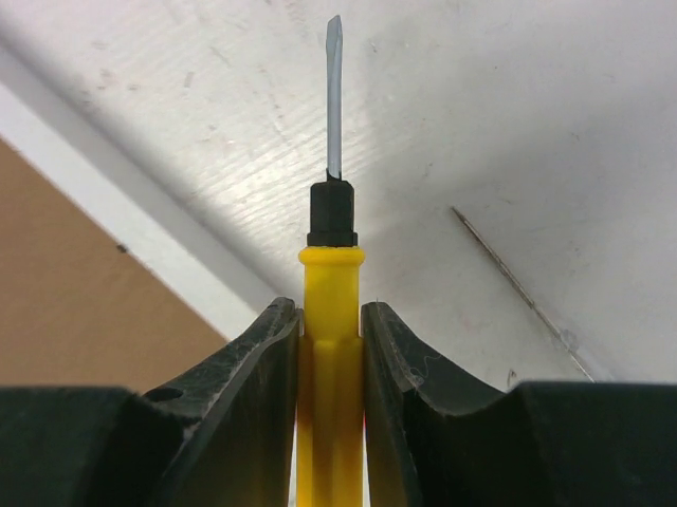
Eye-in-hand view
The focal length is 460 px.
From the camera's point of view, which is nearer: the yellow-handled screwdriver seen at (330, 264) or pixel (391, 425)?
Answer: pixel (391, 425)
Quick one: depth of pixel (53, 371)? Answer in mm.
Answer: 207 mm
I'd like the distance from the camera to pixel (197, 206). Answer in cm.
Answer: 19.7 cm
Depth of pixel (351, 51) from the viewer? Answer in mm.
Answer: 173 mm
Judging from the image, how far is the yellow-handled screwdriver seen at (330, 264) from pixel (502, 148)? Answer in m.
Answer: 0.092 m
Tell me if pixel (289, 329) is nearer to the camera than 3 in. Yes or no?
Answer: no
